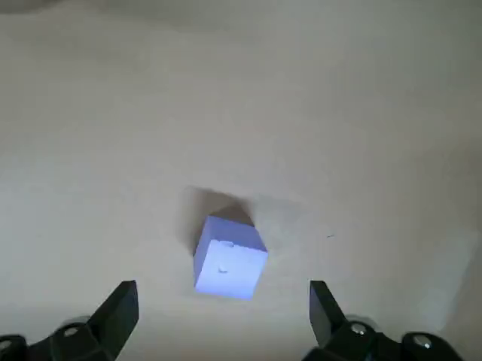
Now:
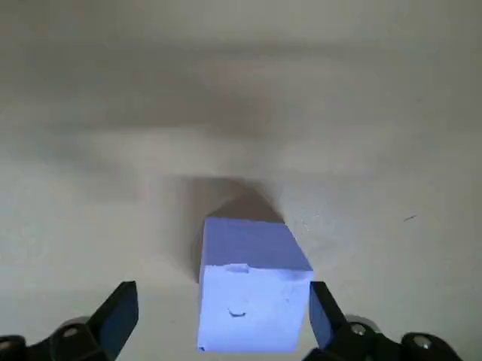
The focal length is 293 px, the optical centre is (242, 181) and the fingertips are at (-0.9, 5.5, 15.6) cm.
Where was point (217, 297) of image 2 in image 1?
[215, 258]
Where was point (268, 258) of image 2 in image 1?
[244, 241]
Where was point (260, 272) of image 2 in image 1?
[239, 248]
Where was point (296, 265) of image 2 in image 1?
[259, 247]
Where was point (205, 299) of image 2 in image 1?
[206, 260]
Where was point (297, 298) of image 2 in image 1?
[258, 266]
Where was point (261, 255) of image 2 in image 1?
[240, 239]
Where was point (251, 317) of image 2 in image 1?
[231, 273]
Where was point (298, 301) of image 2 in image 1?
[258, 268]
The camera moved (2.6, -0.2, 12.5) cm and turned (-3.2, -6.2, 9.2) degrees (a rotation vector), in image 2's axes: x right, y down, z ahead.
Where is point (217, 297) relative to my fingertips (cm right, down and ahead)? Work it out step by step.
Match in image 1: (215, 258)
Lens distortion: small
Corrected for the turn = (215, 258) rotated by (3.2, 6.2, -9.2) degrees = (258, 241)
Disparity in y = 241 − 297 = -56 px
Pixels from centre = 241 − 181 = 60 px
Depth = (focal length × move down − pixels from centre × move ahead) / disparity = (293 × (-0.2) − 60 × 12.5) / (-56) = (-58.6 − 750) / (-56) = -808.6 / (-56) = 14.4 cm
Right of the camera = (x − centre x) × depth / focal length = (217 − 242) × 14.4 / 293 = -1.2 cm
Down from the camera = (y − centre y) × depth / focal length = (297 − 181) × 14.4 / 293 = 5.7 cm
Offset = (right, down, depth) − fingertips = (-1.2, 5.7, 14.4) − (-0.9, 5.5, 15.6) = (-0.3, 0.2, -1.2) cm
Between the fingers? yes
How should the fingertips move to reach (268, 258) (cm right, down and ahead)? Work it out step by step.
Match in image 1: (244, 241)
Lens distortion: small
Corrected for the turn = (244, 241) rotated by (3.2, 6.2, -9.2) degrees = (284, 221)
Disparity in y = 221 − 258 = -37 px
Pixels from centre = 221 − 181 = 40 px
Depth = (focal length × move down − pixels from centre × move ahead) / disparity = (293 × (-0.2) − 40 × 12.5) / (-37) = (-58.6 − 500) / (-37) = -558.6 / (-37) = 15.1 cm
Right of the camera = (x − centre x) × depth / focal length = (268 − 242) × 15.1 / 293 = 1.3 cm
Down from the camera = (y − centre y) × depth / focal length = (258 − 181) × 15.1 / 293 = 4.0 cm
Offset = (right, down, depth) − fingertips = (1.3, 4.0, 15.1) − (-0.9, 5.5, 15.6) = (2.2, -1.5, -0.5) cm
Between the fingers? maybe
